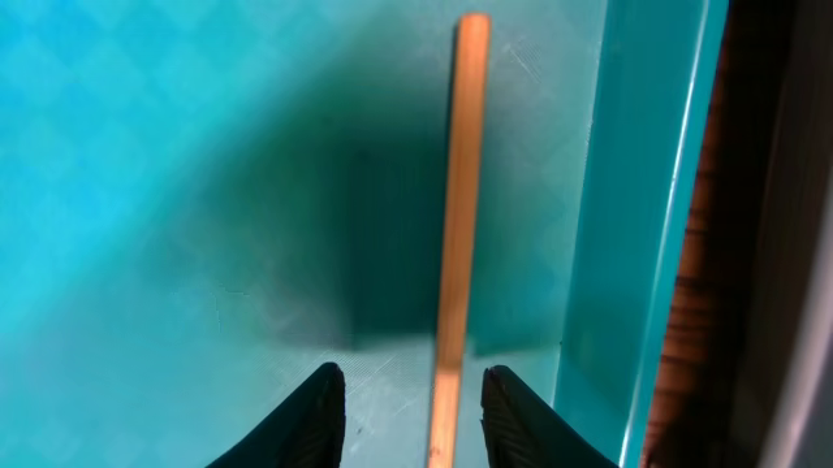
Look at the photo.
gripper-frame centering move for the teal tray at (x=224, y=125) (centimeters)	left: 4.3, up: 5.3
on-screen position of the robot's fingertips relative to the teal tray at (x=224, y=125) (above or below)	below
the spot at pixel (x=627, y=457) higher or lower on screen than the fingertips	lower
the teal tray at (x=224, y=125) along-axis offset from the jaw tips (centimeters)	2.6
